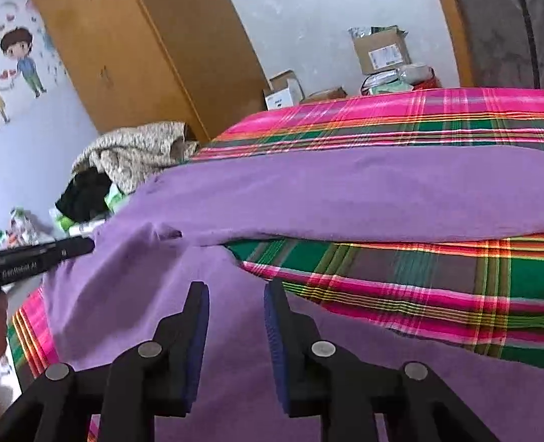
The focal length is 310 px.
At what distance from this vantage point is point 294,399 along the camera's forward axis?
6.9 centimetres

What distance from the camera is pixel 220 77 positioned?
1233mm

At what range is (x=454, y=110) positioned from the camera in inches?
16.04

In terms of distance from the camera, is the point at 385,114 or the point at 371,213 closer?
the point at 371,213

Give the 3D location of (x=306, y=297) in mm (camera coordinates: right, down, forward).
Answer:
(29, 61, 242)

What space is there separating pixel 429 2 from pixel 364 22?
0.312 metres

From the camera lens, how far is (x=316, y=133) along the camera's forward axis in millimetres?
516

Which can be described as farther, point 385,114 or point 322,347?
point 385,114

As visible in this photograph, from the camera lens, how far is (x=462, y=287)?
18.9 centimetres

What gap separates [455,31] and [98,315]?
1408mm

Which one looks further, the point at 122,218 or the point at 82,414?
the point at 122,218

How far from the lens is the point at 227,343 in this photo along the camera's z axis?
0.217 metres

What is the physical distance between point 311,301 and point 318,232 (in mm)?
73

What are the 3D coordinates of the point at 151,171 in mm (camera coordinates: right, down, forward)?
(-425, -177, 1027)

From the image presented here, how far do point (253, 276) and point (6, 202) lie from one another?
1581 millimetres

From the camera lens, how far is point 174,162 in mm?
1026

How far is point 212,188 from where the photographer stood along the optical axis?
1.487 ft

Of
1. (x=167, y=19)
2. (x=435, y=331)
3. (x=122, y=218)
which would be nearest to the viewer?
(x=435, y=331)

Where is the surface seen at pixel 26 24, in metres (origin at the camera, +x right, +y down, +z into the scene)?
(-1.349, -1.110, 1.044)

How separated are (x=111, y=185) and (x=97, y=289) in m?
0.756

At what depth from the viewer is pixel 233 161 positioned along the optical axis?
485 mm

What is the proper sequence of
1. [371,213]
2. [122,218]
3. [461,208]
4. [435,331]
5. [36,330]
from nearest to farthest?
[435,331], [461,208], [371,213], [36,330], [122,218]

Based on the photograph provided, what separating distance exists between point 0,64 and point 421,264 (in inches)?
75.21
